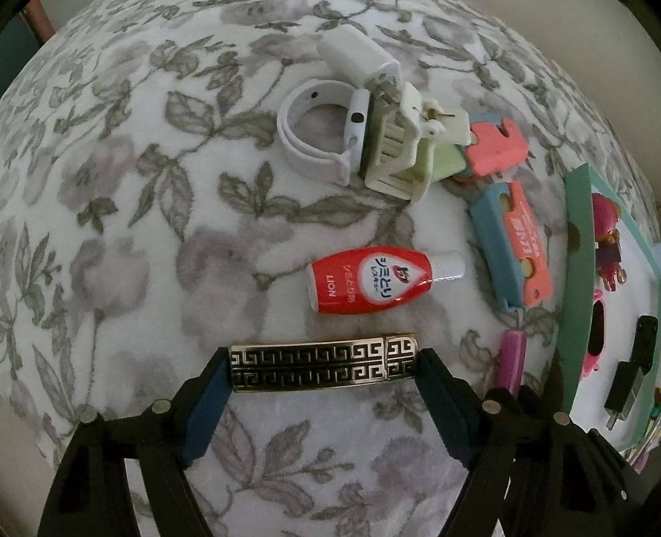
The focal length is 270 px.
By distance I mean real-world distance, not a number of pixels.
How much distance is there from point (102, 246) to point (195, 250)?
0.06 m

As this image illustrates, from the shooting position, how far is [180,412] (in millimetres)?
66

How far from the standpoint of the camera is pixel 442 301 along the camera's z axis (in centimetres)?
13.1

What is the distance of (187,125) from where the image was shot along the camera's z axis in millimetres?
130

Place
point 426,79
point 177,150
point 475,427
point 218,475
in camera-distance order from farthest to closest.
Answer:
point 426,79
point 177,150
point 218,475
point 475,427

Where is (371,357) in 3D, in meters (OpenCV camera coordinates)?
(0.017, 0.037, 0.107)

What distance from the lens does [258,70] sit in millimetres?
142

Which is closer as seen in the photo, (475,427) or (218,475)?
(475,427)

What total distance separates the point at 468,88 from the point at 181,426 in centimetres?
26.3

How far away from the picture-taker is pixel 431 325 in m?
0.13

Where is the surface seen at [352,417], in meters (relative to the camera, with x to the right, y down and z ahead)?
(0.011, 0.071, 0.117)

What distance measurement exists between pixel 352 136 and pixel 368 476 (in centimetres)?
16.6

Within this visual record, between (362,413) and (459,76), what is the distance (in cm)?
24.8

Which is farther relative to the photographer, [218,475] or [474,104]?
[474,104]

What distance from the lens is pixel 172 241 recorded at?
119 mm

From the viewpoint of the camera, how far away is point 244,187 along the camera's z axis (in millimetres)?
128

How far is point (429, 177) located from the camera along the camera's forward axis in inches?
4.28

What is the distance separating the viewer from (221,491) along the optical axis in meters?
0.10

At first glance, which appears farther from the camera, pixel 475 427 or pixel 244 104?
pixel 244 104

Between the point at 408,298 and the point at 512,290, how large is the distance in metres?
0.06

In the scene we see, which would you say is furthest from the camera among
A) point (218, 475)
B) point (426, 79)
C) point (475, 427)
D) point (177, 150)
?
point (426, 79)

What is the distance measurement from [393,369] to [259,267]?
0.246 feet

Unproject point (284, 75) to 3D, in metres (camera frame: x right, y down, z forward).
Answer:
(-0.029, -0.126, 0.143)
